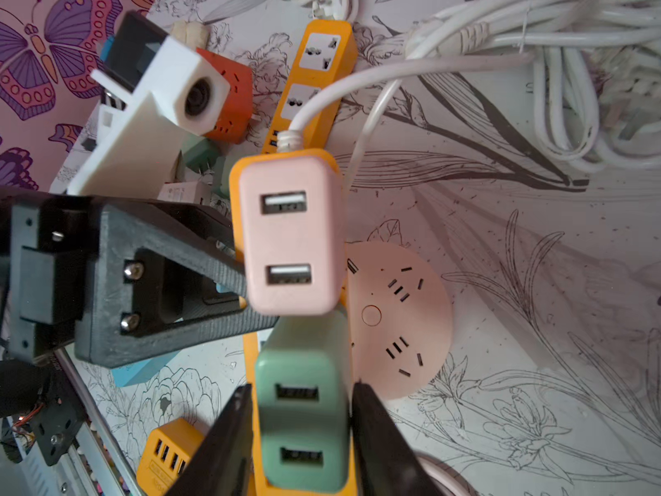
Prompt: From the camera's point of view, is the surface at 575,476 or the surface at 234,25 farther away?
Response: surface at 234,25

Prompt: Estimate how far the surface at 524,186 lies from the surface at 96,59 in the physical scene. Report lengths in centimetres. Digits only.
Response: 69.8

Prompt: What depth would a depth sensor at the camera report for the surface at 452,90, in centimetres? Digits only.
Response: 26.4

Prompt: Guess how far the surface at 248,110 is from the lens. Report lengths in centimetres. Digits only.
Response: 29.1

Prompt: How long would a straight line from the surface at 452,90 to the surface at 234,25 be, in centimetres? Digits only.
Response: 31.3

